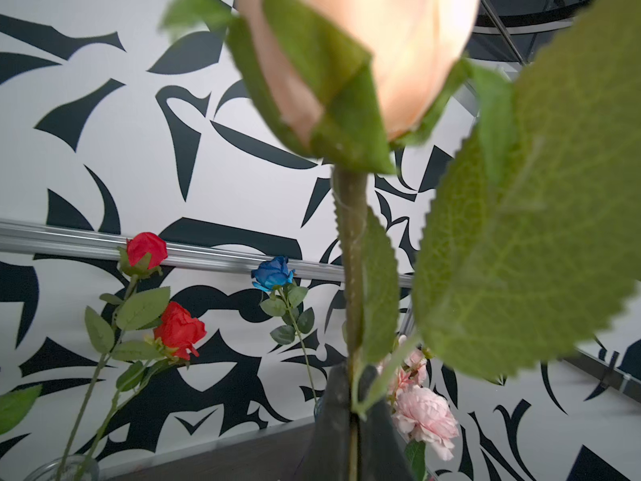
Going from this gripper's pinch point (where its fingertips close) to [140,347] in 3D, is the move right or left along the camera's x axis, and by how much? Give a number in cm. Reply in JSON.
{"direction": "left", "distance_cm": 25.2}

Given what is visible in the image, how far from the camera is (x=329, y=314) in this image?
758mm

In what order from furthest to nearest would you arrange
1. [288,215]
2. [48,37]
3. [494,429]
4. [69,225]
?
[494,429] → [288,215] → [69,225] → [48,37]

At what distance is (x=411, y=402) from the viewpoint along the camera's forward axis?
31.6cm

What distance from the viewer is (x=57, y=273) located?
0.46 m

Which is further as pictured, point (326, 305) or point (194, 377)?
point (326, 305)

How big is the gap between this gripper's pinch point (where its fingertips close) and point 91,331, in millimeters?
405

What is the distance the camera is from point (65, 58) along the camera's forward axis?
38.7cm

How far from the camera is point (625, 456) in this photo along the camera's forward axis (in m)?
0.46

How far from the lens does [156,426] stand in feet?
2.00

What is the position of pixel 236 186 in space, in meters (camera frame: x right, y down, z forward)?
(-0.157, -0.099, 0.537)

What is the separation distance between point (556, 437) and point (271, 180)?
0.81 metres

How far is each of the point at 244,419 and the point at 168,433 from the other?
16.1cm

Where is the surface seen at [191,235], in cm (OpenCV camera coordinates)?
(-23.6, -1.0, 53.1)

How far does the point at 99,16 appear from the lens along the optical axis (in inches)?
15.20

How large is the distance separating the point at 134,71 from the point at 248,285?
397 mm

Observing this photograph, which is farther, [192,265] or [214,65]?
[192,265]

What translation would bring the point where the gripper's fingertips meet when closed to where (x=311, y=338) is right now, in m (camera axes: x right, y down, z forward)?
(-0.030, 0.202, 0.654)

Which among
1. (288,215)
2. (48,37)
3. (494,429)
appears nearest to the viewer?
(48,37)

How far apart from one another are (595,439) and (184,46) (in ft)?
3.33

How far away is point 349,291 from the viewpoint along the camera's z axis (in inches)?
3.08

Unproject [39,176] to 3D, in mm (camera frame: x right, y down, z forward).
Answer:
(-385, -84, 416)

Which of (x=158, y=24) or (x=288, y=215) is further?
(x=288, y=215)

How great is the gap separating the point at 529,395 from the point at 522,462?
0.469 ft

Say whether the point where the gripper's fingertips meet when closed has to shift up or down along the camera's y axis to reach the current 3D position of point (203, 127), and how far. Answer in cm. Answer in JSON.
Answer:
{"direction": "up", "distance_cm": 22.9}

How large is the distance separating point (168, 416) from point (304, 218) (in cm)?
48.0

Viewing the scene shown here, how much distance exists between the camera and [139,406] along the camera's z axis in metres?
0.58
